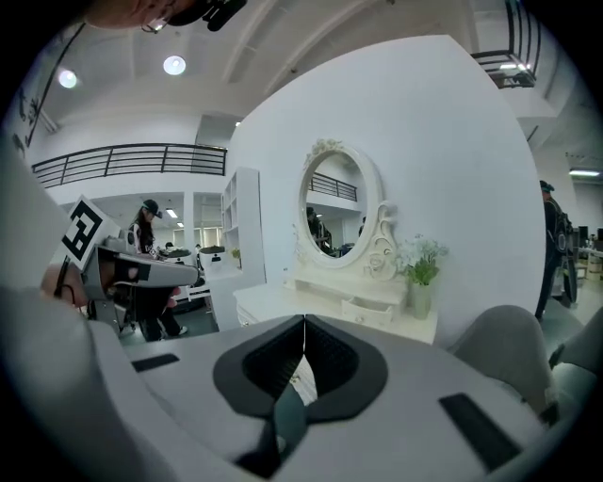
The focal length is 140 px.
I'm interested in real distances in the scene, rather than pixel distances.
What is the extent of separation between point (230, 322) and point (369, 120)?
76.56 inches

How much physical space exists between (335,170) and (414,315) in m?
0.752

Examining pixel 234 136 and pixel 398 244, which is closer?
pixel 398 244

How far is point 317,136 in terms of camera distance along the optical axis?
756 mm

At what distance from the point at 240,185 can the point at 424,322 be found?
172.9 cm

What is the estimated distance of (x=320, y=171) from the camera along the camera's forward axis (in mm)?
792

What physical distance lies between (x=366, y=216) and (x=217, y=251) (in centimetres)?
259.5

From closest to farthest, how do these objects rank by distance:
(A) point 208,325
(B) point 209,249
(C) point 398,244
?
(C) point 398,244, (A) point 208,325, (B) point 209,249

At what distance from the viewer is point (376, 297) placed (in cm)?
42.6

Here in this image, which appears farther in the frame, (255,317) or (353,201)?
(353,201)

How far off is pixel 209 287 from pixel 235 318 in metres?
0.433

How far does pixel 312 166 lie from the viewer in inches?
31.22

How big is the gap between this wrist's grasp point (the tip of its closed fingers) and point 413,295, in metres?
0.518

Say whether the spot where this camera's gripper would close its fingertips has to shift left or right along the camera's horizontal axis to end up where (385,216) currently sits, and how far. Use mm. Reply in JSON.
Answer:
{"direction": "right", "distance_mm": 325}

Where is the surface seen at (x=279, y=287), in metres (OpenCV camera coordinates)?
(-0.159, 0.293, 0.914)

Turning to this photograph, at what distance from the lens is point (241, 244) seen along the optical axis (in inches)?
55.23

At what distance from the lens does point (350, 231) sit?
66.7cm

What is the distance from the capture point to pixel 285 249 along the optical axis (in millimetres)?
1132

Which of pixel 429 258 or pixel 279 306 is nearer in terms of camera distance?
pixel 429 258

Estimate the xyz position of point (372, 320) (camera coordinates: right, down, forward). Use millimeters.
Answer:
(211, 235, 379)

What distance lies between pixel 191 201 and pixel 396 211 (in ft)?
12.517

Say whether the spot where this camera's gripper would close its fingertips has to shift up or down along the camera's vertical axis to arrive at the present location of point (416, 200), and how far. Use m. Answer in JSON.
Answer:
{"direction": "up", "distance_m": 0.212}

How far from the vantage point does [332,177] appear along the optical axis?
2.417ft

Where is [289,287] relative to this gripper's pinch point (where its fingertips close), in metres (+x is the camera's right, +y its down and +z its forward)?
(-0.078, 0.222, 0.754)

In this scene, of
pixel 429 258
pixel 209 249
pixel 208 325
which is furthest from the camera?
pixel 209 249

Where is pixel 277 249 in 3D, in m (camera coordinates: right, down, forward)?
(-0.228, 0.058, 1.240)

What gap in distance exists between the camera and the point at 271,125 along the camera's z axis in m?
1.206
